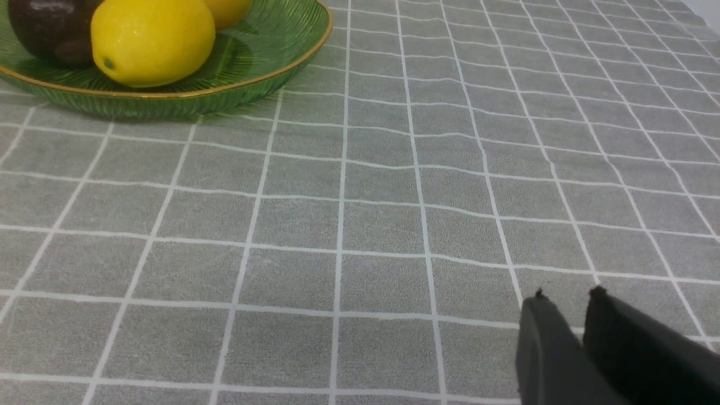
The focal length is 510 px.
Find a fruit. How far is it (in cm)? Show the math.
Location: (151, 34)
Endpoints: (92, 43), (213, 43)
Span in pixels = 213 − 92 = 121 px
Actual span ≈ 7.6 cm
Distance from the camera = focal length × actual span / span in pixels = 510 × 7.6 / 121 = 32.0 cm
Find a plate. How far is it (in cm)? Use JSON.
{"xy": [266, 48], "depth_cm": 42.0}
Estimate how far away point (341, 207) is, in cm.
29.7
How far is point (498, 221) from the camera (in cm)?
30.8
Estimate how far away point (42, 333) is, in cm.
21.5
